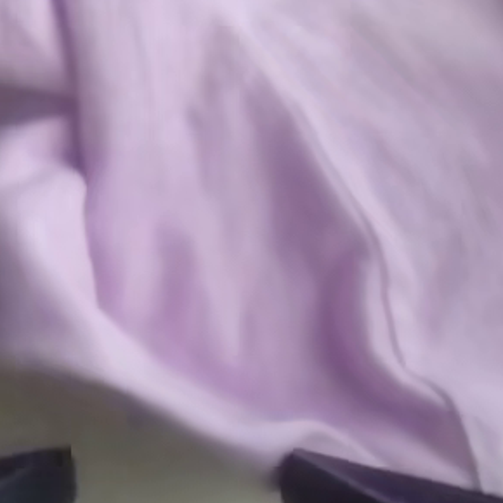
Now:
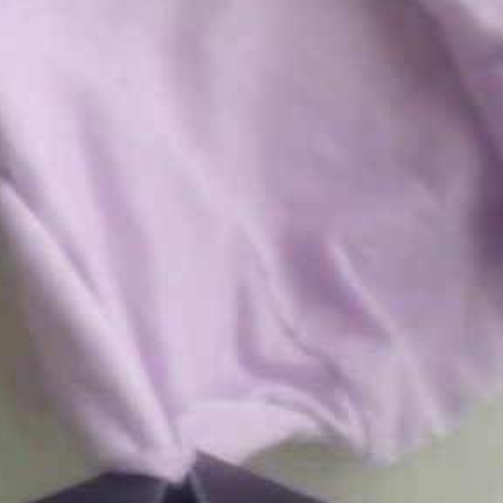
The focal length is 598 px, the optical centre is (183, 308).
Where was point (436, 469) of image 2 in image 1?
out of view
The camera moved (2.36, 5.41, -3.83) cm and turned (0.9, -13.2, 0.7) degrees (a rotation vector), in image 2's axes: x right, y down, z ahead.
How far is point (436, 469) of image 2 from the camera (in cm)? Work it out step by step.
Match in image 1: out of view, so can't triangulate
Depth by eye ~ 16.0 cm
